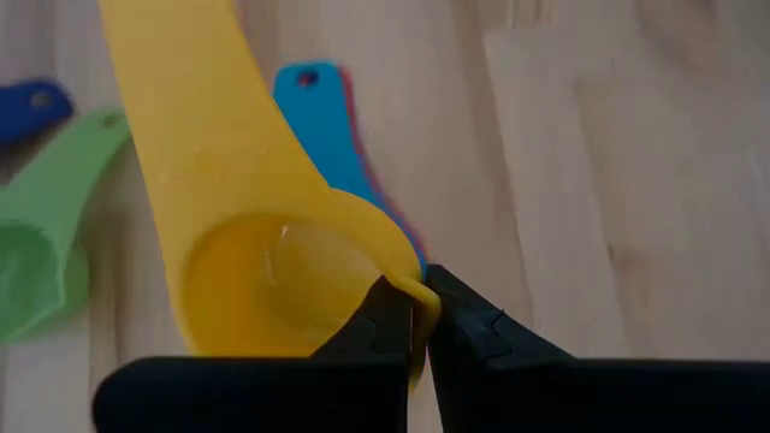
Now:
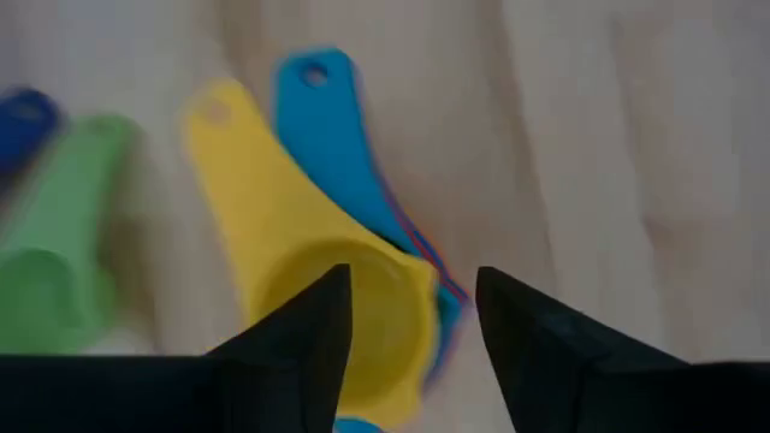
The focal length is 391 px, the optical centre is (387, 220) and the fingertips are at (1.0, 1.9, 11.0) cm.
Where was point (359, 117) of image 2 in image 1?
[350, 120]
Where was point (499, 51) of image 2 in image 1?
[486, 93]
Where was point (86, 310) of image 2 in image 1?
[58, 286]
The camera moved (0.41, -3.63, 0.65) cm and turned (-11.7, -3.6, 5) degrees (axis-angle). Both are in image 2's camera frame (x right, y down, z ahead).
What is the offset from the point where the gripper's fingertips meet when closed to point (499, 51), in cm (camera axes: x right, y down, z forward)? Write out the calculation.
Same point in image 1: (486, 93)
Lens distortion: small
Without the rotation = (486, 93) rotated by (11.7, 3.6, -5) degrees = (507, -17)
Disparity in y = -17 - 51 = -68 px
Pixels from centre = -17 - 220 = -237 px
Depth = (focal length · move down - pixels from centre · move ahead) / disparity = (391 · (-3.63) - (-237) · 0.65) / (-68) = (-1419.33 - (-154.05)) / (-68) = -1265.28 / (-68) = 18.6 cm
Right of the camera = (x - centre x) · depth / focal length = (499 - 387) · 18.6 / 391 = 5.3 cm
Down from the camera = (y - centre y) · depth / focal length = (51 - 220) · 18.6 / 391 = -8.0 cm
Offset = (right, down, depth) - fingertips = (5.3, -8.0, 18.6) - (1.0, 1.9, 11.0) = (4.3, -9.9, 7.6) cm
Would the fingertips close on that exact spot? no
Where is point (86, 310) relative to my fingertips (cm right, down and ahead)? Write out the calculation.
Same point in image 1: (58, 286)
Lens distortion: small
Without the rotation = (58, 286) rotated by (11.7, 3.6, -5) degrees = (107, 230)
Disparity in y = 230 - 310 = -80 px
Pixels from centre = 230 - 220 = 10 px
Depth = (focal length · move down - pixels from centre · move ahead) / disparity = (391 · (-3.63) - 10 · 0.65) / (-80) = (-1419.33 - 6.5) / (-80) = -1425.83 / (-80) = 17.8 cm
Right of the camera ≈ -13.9 cm
Down from the camera ≈ 4.2 cm
Offset = (right, down, depth) - fingertips = (-13.9, 4.2, 17.8) - (1.0, 1.9, 11.0) = (-14.9, 2.3, 6.8) cm
Would the fingertips close on that exact spot? no
